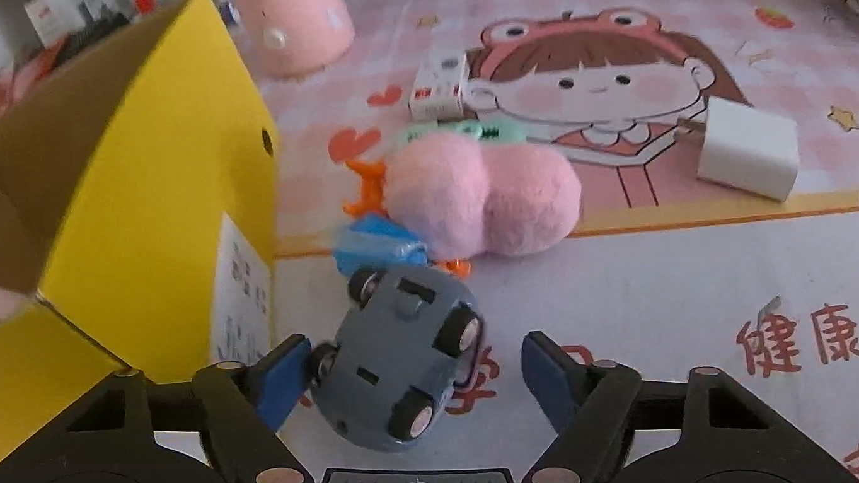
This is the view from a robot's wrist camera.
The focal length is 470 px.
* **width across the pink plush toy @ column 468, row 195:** 44mm
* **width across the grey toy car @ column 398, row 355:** 41mm
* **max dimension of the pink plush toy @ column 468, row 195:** 75mm
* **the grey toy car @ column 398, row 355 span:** 60mm
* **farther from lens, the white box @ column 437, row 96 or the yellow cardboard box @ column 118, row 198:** the white box
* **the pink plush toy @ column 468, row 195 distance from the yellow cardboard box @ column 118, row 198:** 117mm
